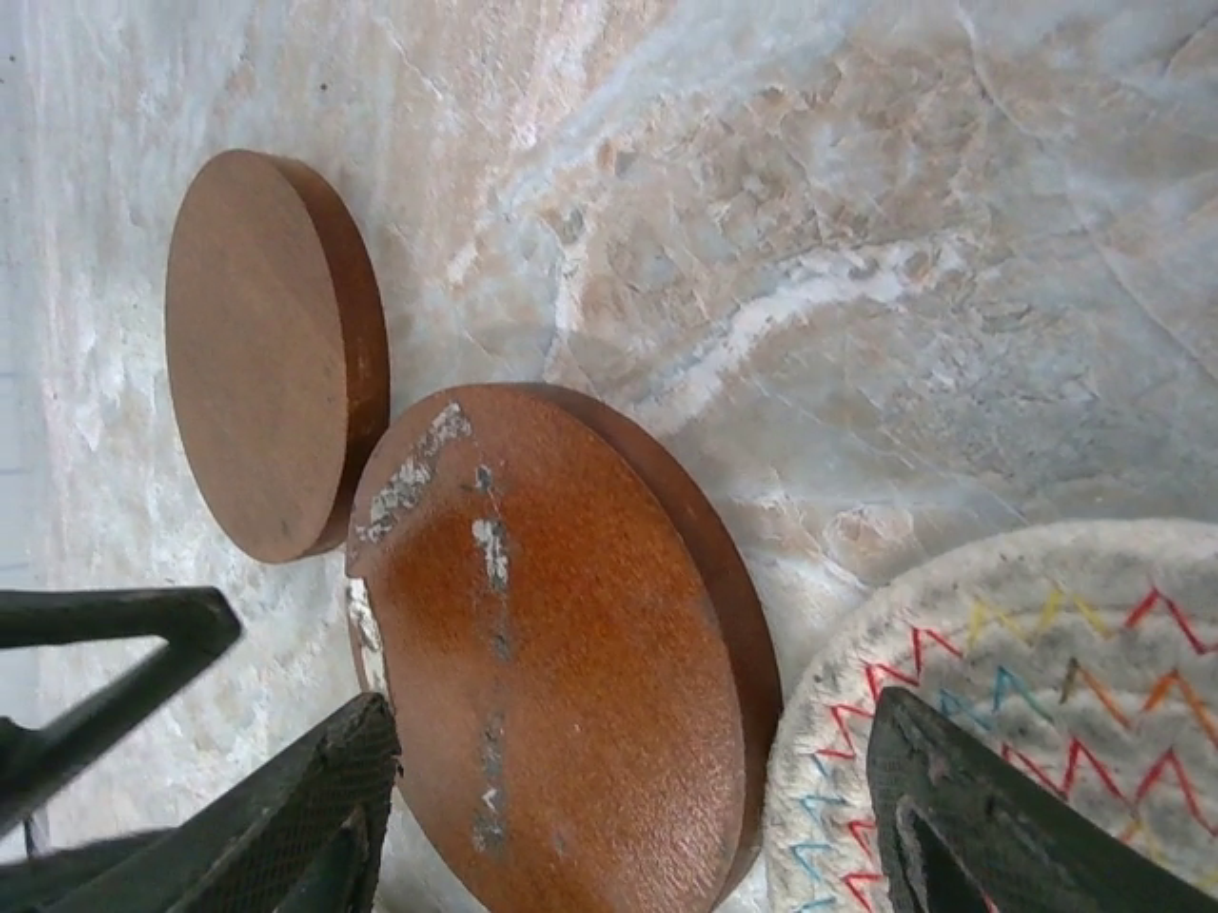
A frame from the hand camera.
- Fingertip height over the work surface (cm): 2.9
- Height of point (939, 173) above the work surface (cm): 0.0
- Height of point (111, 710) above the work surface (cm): 5.4
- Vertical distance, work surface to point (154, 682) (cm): 4.7
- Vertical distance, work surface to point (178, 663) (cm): 4.3
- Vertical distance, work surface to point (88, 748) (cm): 5.9
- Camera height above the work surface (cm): 9.7
